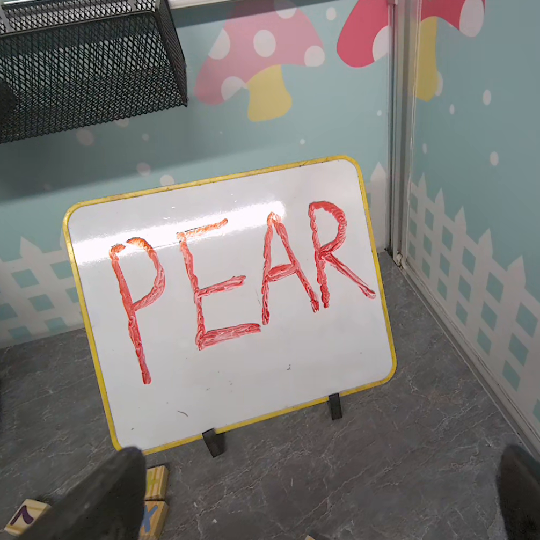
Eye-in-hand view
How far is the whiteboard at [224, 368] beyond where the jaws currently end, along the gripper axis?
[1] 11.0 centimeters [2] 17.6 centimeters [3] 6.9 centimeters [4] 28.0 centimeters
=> [4]
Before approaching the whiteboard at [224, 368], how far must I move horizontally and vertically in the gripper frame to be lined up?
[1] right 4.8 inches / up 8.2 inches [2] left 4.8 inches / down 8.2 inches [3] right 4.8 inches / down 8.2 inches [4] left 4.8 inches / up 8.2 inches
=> [2]
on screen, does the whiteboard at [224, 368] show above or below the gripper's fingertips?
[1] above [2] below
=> [1]
